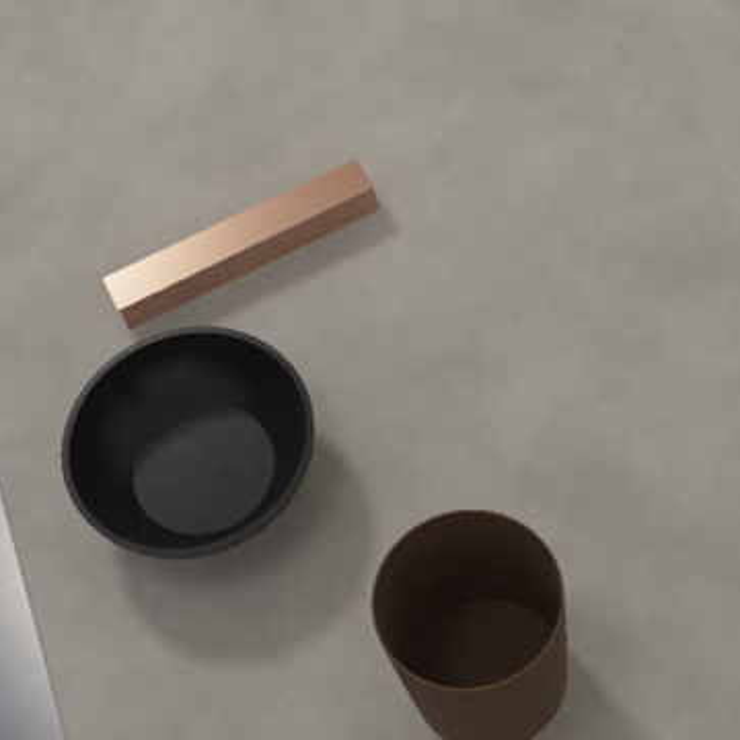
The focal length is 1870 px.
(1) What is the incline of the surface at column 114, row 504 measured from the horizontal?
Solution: 49°
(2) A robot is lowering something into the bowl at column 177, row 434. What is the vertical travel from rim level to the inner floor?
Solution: 36 millimetres
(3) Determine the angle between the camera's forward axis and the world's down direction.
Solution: 30°
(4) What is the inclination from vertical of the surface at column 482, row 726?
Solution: 3°
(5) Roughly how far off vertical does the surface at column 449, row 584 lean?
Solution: 3°
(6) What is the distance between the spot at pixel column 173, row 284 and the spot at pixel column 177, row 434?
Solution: 85 millimetres
